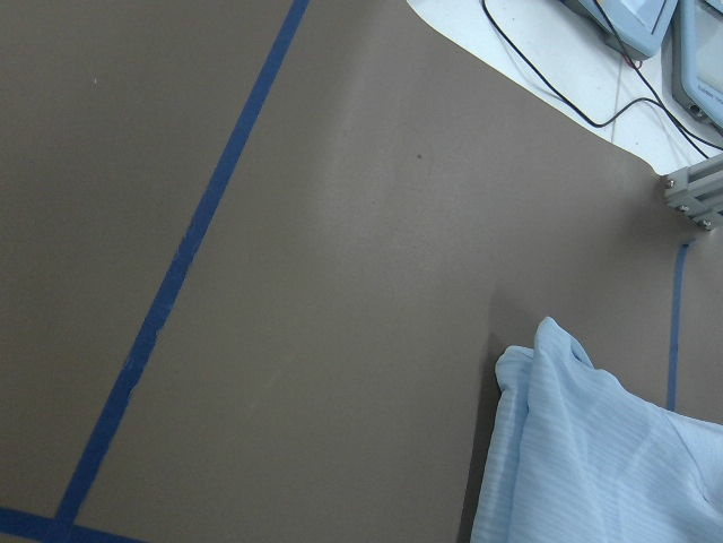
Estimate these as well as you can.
Query: Is the point at (512,432) more distant from the camera than 160 mm?
(A) Yes
(B) No
Result: (A) Yes
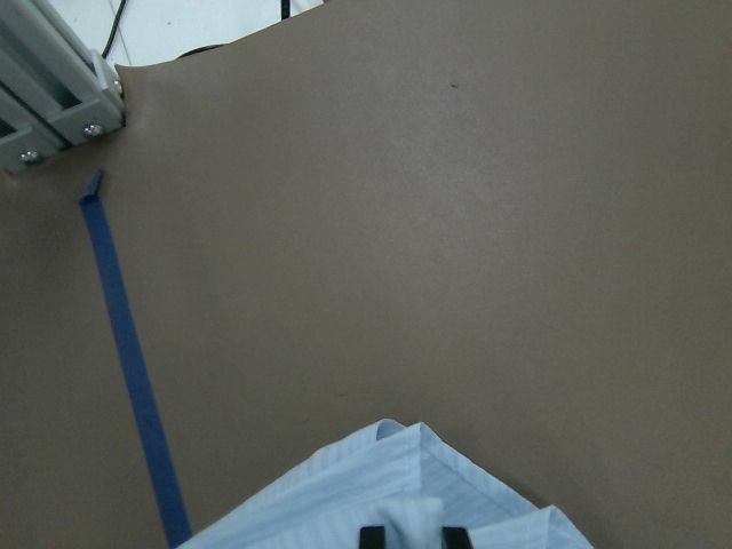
Query: Is the point at (247,358) more distant from the camera than 540 mm?
(A) Yes
(B) No
Result: (B) No
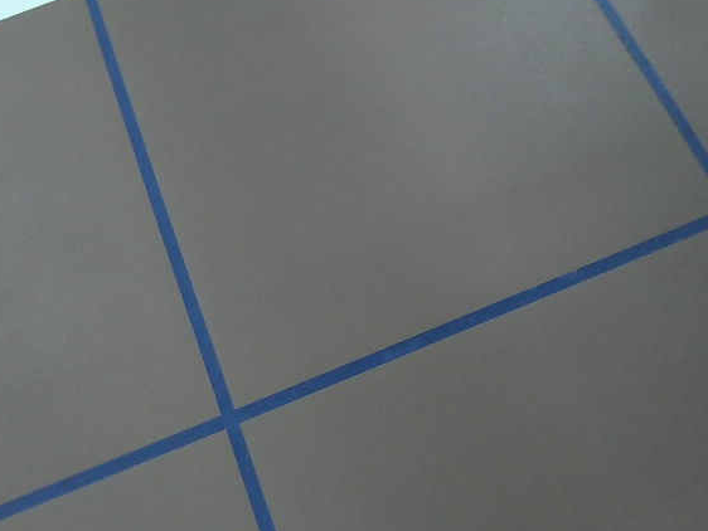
Query: Is the point at (679,424) more distant from the camera than 930 mm?
(A) No
(B) Yes
Result: (A) No
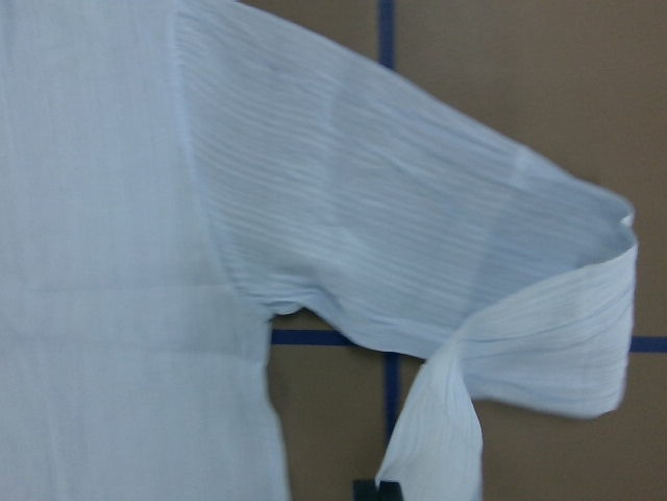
Query: Is the point at (293,150) more distant from the camera than 200 mm?
(A) Yes
(B) No
Result: (A) Yes
